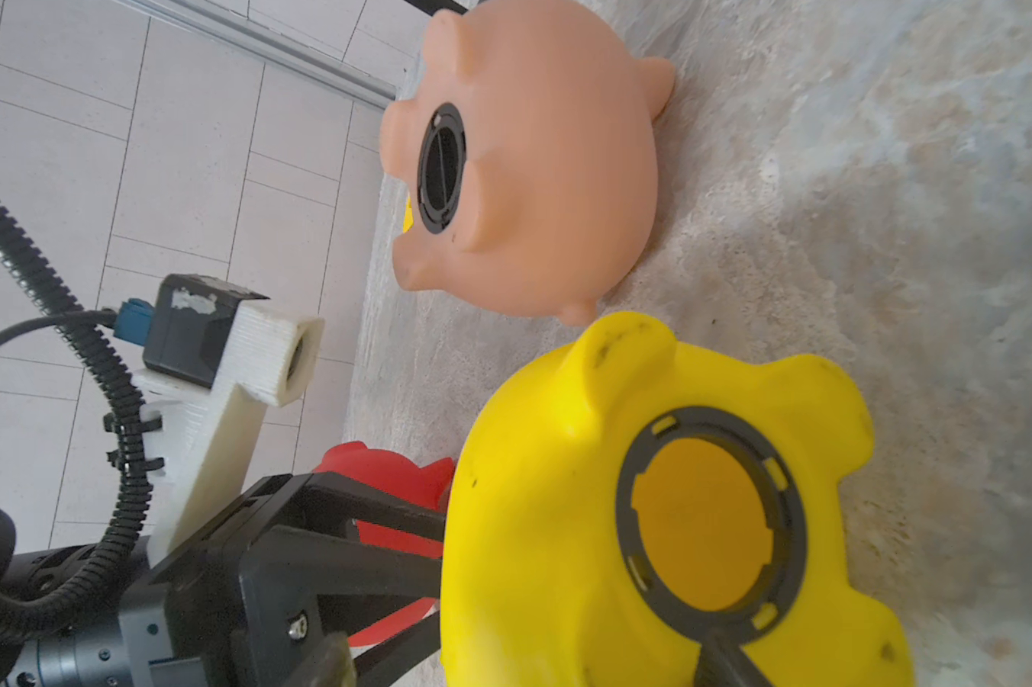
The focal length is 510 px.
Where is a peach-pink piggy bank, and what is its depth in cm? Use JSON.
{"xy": [518, 147], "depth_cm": 17.2}
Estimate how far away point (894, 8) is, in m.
0.15
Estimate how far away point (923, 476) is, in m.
0.13
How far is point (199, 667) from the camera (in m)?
0.15
